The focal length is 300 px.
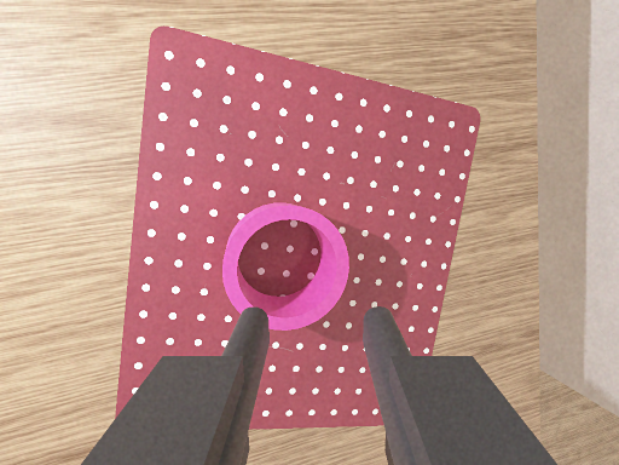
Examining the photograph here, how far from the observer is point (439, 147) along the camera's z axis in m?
0.29

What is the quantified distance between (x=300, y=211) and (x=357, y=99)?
0.12 m

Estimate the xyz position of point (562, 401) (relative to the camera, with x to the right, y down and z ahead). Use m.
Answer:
(1.401, 0.933, 1.682)

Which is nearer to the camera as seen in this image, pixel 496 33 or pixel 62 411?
pixel 62 411

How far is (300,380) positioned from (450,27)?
1.190 feet

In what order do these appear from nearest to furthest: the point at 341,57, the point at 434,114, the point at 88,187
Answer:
the point at 88,187 < the point at 341,57 < the point at 434,114

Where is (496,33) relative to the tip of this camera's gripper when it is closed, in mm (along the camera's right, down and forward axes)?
(177, -230, 172)

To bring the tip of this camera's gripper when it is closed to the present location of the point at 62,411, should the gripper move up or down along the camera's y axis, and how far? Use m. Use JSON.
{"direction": "down", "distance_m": 0.111}

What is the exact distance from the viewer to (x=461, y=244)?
31.7cm

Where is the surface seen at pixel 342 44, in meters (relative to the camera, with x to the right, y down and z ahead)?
(0.029, -0.162, 0.263)

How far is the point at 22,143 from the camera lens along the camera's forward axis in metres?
0.22

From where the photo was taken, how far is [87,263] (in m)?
0.24

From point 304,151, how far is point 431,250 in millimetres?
161

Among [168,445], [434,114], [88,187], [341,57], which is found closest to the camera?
[168,445]

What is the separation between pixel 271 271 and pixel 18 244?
193 mm

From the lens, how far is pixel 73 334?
0.813 feet

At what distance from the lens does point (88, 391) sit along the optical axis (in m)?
0.26

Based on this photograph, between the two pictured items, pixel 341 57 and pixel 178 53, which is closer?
pixel 178 53

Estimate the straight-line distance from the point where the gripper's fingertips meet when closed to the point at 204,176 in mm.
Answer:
180

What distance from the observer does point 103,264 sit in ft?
0.81

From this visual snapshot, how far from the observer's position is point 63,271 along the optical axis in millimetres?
240

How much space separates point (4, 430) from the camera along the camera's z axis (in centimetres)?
24.6

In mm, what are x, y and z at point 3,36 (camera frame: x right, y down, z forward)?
(-213, -136, 212)

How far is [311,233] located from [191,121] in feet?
0.45

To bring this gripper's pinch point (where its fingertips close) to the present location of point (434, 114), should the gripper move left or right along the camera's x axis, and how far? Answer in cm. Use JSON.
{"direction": "right", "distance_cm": 11.7}

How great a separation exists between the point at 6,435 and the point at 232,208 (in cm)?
25.9

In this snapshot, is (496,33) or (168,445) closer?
(168,445)
